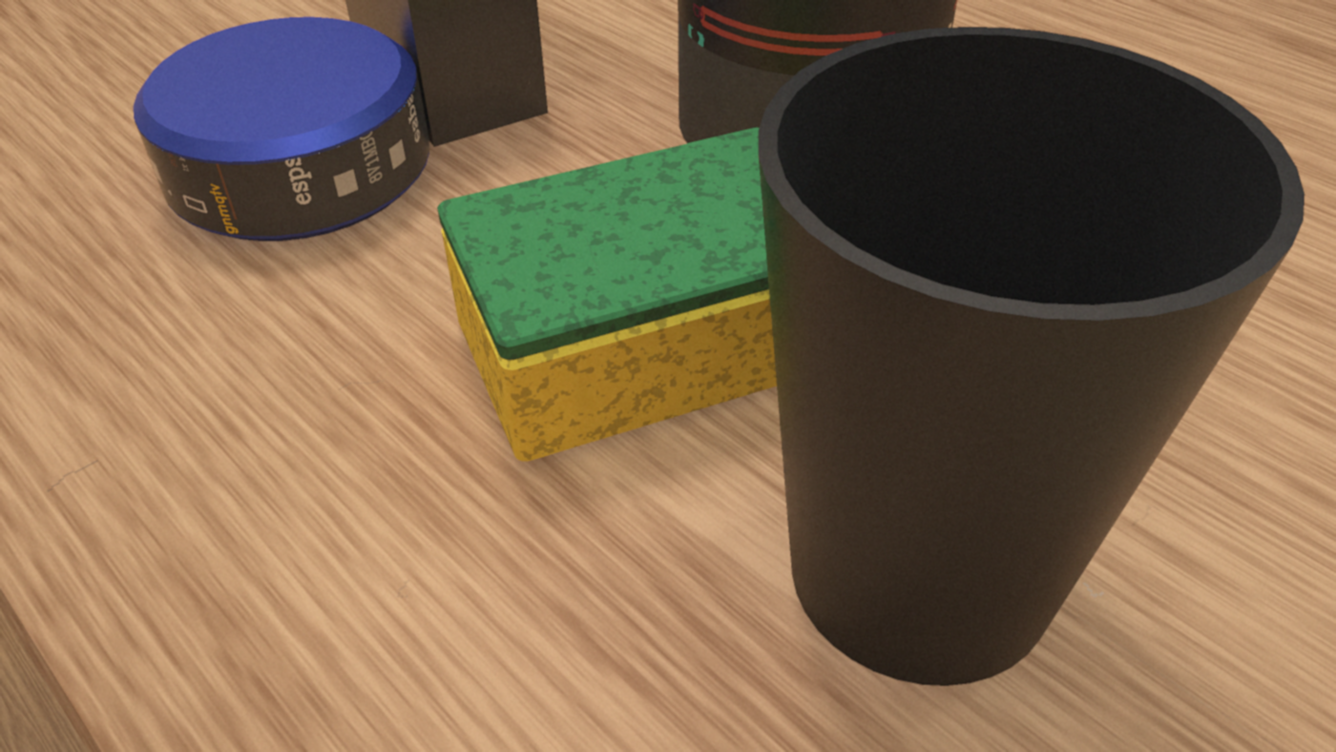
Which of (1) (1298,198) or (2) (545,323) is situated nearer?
(1) (1298,198)

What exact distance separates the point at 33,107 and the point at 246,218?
134mm

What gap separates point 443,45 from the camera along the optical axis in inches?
14.08

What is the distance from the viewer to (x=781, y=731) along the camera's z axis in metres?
0.222

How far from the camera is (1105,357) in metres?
0.151

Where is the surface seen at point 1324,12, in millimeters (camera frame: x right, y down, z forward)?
(258, -143, 441)

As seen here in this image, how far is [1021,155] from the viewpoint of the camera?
213 millimetres

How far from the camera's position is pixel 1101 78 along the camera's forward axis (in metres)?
0.199

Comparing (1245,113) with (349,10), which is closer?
(1245,113)

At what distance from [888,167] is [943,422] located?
6.8 centimetres

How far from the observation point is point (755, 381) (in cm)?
28.5

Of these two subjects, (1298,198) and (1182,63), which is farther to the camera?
(1182,63)

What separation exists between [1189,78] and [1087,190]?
0.028 metres

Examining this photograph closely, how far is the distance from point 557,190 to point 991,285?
4.50 inches

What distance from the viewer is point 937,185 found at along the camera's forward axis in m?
0.220

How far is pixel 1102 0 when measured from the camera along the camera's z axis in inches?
17.77

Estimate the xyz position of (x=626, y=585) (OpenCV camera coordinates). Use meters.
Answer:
(-0.009, 0.046, 0.248)
